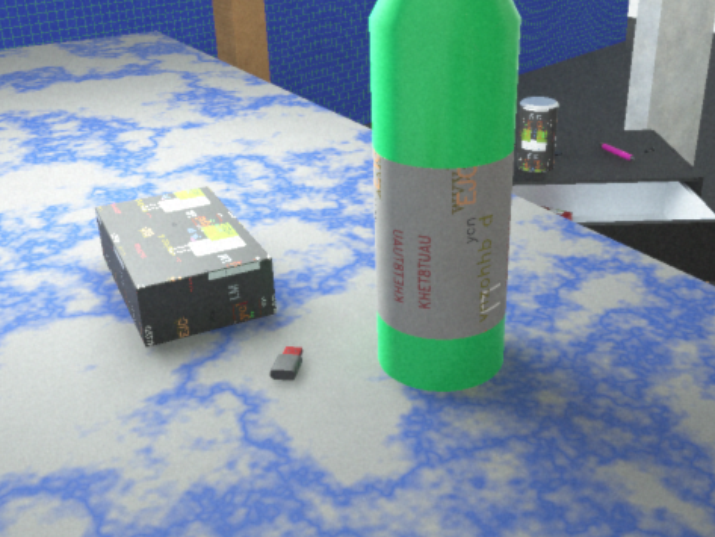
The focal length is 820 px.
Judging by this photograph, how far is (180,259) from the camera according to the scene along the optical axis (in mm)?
618

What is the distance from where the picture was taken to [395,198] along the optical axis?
492 millimetres

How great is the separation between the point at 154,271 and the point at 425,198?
0.741ft

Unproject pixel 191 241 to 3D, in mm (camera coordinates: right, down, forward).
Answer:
(-129, -22, 646)

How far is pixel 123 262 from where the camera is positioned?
618 mm

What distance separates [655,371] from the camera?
0.551 m

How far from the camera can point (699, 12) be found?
2.060 meters

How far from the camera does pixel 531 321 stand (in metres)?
0.614

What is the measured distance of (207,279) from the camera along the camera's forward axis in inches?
23.64

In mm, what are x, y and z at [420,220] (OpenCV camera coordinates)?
(38, -29, 488)

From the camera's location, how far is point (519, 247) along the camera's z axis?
72.8 centimetres

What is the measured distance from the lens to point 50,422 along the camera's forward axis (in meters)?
0.528

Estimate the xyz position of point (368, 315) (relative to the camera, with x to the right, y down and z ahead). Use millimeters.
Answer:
(8, 36, 631)
